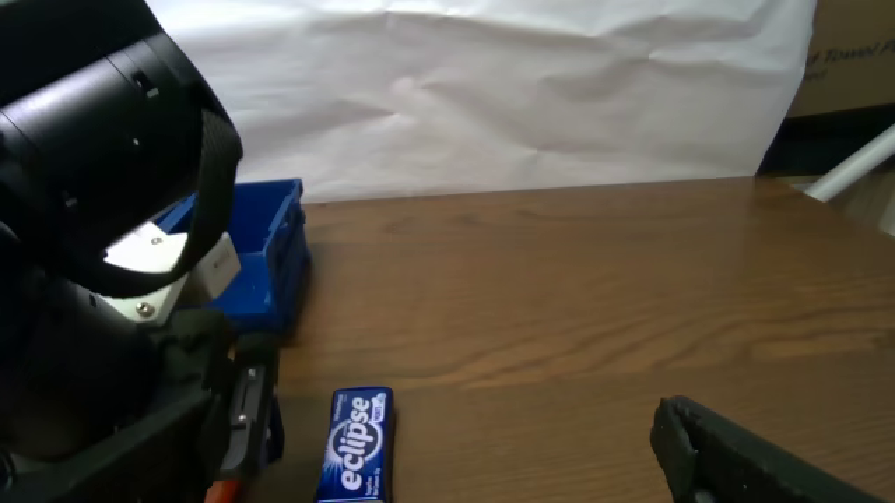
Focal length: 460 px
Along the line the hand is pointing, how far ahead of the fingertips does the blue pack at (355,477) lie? 8.6 centimetres
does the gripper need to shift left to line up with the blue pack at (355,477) Yes
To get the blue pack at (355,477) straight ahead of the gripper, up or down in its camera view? Down
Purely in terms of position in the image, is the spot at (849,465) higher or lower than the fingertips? Lower
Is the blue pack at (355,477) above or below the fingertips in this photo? Below
